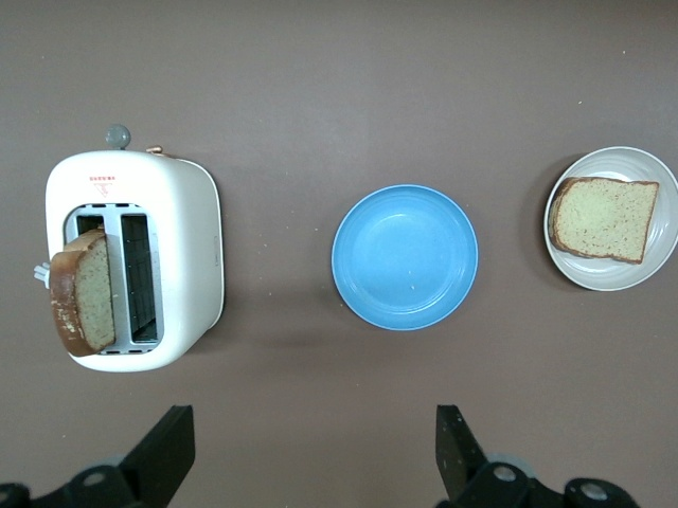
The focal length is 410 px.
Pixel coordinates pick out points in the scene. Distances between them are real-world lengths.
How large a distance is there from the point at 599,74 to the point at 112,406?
82.5 centimetres

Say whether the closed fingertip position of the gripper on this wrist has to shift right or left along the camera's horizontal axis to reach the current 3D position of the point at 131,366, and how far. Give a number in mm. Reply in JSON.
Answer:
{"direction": "left", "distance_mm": 201}

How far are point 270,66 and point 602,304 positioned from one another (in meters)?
0.577

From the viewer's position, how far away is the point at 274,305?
0.576 meters

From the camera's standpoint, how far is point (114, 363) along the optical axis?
0.406 m

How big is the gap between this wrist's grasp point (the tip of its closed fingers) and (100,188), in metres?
0.336

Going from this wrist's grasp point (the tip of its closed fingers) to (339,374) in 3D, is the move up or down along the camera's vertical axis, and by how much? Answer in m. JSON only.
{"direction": "down", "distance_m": 0.106}

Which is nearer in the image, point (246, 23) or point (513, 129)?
point (246, 23)

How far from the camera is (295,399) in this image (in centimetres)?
59.7

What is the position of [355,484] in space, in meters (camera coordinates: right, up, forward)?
(0.020, -0.344, 0.621)

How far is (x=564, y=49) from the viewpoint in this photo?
54.8 cm

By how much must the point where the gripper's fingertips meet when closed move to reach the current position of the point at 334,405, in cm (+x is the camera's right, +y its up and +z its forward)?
(-0.2, -15.5, 43.7)

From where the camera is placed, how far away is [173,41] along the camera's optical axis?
52.2 centimetres

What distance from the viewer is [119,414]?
0.587 m

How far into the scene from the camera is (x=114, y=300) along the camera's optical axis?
40.3 centimetres

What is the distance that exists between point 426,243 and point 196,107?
35.6cm

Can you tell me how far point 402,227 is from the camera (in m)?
0.563

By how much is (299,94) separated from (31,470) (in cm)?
65.8

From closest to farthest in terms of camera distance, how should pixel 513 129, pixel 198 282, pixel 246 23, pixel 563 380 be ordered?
pixel 198 282 → pixel 246 23 → pixel 513 129 → pixel 563 380

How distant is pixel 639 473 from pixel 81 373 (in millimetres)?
859

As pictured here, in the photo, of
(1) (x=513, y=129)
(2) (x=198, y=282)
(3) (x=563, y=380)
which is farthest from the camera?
(3) (x=563, y=380)

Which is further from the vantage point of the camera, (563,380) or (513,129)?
(563,380)

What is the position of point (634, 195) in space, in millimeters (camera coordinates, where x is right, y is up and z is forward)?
(398, 86, 556)

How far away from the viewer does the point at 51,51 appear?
51.6 cm

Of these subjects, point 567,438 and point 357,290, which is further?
point 567,438

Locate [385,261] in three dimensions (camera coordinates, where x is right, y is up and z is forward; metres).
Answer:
(0.059, -0.005, 0.569)

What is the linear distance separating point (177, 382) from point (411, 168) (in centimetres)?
44.7
